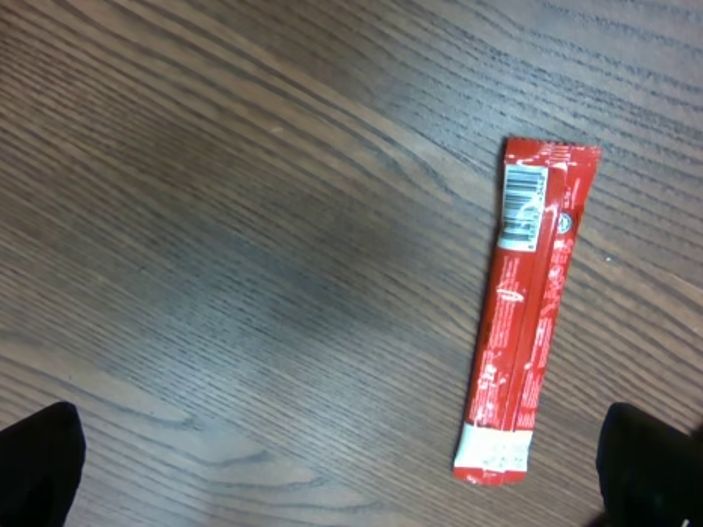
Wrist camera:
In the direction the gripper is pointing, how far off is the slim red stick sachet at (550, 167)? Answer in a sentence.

Along the tool axis, the slim red stick sachet at (550, 167) sits beyond the tool tip by 4.5 in.

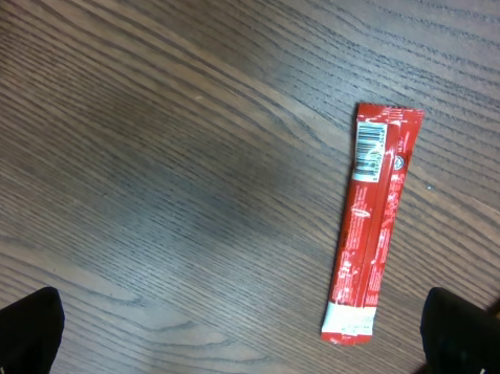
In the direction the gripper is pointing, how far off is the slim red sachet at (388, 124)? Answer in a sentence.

Along the tool axis, the slim red sachet at (388, 124) sits beyond the tool tip by 4.4 in.

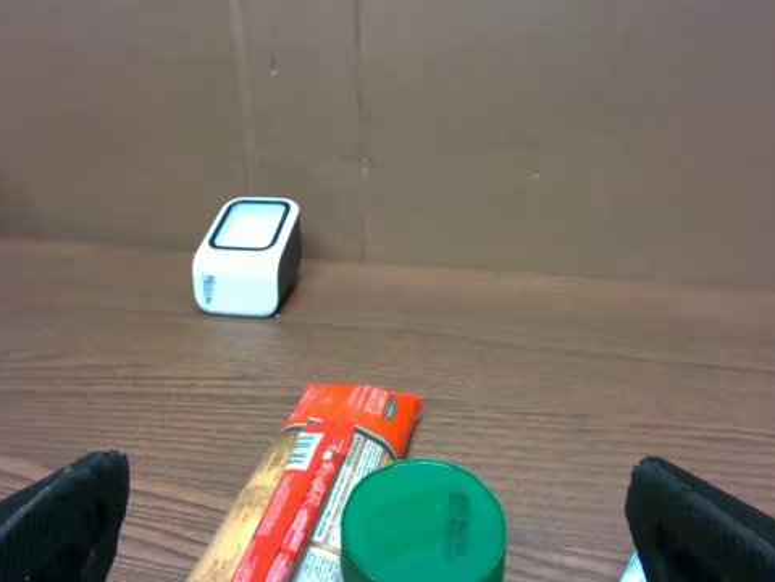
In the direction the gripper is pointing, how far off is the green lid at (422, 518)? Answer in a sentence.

Along the tool axis, the green lid at (422, 518) sits beyond the tool tip by 3.0 in.

